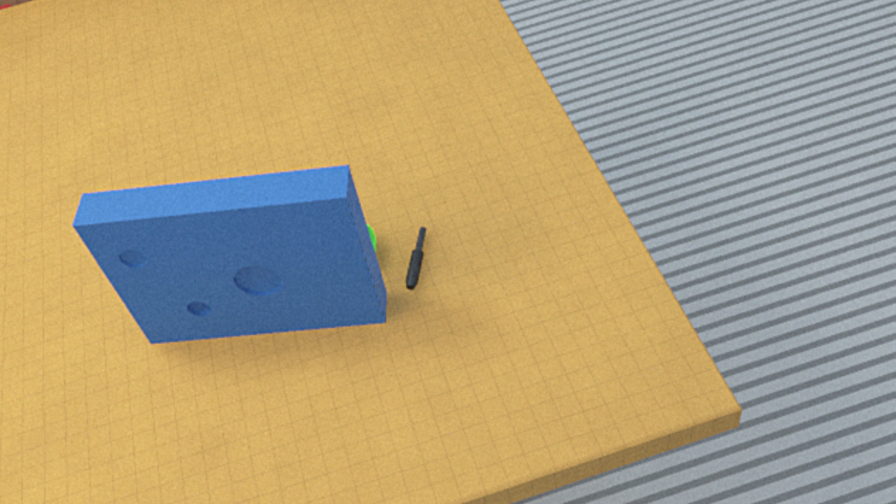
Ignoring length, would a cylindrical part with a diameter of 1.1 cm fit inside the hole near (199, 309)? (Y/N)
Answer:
Y
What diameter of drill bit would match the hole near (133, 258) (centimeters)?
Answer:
2.1 cm
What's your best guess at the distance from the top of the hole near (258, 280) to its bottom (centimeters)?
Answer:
0.5 cm
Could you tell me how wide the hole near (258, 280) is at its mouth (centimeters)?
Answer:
3.9 cm
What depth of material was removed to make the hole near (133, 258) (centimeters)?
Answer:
0.3 cm
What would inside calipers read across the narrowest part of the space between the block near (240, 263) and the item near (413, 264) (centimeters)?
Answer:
1.8 cm
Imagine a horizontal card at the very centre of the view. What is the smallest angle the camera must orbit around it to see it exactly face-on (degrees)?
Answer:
41°
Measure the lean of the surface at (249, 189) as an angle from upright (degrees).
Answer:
90°
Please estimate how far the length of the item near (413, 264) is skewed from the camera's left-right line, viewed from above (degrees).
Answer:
82°
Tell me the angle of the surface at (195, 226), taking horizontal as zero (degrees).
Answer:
90°
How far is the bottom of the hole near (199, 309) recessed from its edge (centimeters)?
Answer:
0.6 cm
